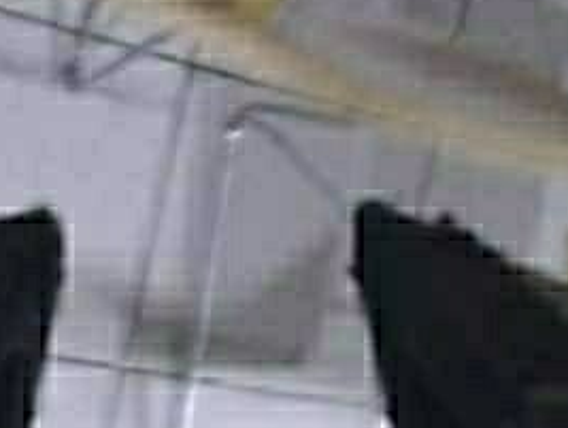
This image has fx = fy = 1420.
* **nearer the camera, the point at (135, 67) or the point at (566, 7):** the point at (135, 67)
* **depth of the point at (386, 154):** 1.38 m
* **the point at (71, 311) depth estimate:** 1.26 m
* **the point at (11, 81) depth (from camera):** 1.19 m
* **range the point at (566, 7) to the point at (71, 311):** 0.59 m
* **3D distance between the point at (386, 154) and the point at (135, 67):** 0.28 m
